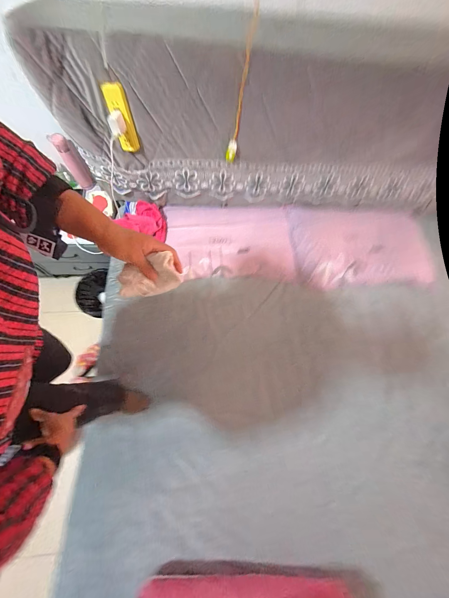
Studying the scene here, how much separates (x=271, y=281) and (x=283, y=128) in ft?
2.061

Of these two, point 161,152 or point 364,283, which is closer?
point 161,152

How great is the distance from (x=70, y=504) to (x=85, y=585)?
8.34 inches

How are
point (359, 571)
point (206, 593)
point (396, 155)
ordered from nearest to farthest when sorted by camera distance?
point (206, 593), point (359, 571), point (396, 155)

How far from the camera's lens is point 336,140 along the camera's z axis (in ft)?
3.078

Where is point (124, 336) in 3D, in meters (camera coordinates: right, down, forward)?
(-0.443, 0.164, 1.019)

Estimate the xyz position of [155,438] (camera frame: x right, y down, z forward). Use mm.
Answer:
(-265, 539, 890)

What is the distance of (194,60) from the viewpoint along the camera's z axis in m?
0.722

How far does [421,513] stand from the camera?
82.4cm

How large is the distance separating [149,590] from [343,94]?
1.724 m

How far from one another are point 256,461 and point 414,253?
121.4cm

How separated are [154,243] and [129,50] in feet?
2.590

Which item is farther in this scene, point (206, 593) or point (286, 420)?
point (286, 420)

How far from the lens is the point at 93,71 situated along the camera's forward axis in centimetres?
77.3

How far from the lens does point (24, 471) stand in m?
0.332

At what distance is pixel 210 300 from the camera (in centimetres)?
108.3

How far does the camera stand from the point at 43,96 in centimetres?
78.9

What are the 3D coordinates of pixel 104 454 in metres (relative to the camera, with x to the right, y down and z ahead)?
(-0.438, 0.567, 0.841)

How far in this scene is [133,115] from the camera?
84.2 cm

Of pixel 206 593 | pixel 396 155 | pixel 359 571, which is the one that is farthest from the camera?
pixel 396 155

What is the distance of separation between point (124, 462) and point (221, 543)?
1.383 feet

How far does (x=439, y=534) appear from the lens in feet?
2.583

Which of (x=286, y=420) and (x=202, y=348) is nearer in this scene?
(x=286, y=420)
